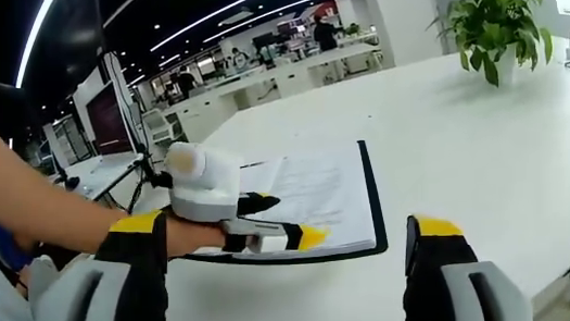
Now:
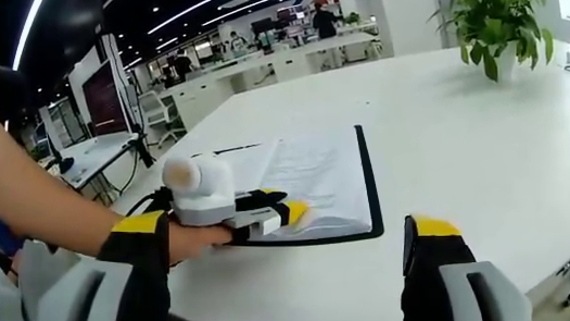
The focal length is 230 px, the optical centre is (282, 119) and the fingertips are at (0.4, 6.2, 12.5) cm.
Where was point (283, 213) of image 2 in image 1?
[292, 233]
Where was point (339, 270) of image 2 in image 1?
[345, 286]
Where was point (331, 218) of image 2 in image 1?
[337, 235]
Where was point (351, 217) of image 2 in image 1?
[356, 234]
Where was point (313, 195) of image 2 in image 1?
[318, 212]
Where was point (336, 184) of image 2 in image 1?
[341, 200]
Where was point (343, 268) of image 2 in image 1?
[349, 284]
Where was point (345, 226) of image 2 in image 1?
[351, 243]
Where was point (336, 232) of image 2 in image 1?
[342, 249]
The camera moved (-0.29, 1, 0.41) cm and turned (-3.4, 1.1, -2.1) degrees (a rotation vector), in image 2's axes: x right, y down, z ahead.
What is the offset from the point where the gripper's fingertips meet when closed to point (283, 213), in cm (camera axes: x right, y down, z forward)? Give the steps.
In image 1: (292, 233)
Lens distortion: small
Corrected for the turn = (292, 233) rotated by (3.4, -1.1, 2.1) degrees = (284, 217)
Parallax in y = 217 − 213 = 4 px, too small to triangulate
Depth by eye ≈ 27.7 cm
Right of the camera ≈ 0.2 cm
Down from the camera ≈ 12.0 cm
Offset = (right, down, depth) − fingertips = (0.2, 12.0, 27.7) − (0.4, 6.2, 12.5) = (-0.2, 5.8, 15.2) cm
Between the fingers? no
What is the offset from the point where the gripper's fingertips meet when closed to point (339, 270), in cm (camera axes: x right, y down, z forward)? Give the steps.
In image 1: (345, 286)
Lens distortion: too large to triangulate
Depth by eye ≈ 21.6 cm
Right of the camera ≈ 6.5 cm
Down from the camera ≈ 17.1 cm
Offset = (right, down, depth) − fingertips = (6.5, 17.1, 21.6) − (0.4, 6.2, 12.5) = (6.1, 10.9, 9.1) cm
Between the fingers? no
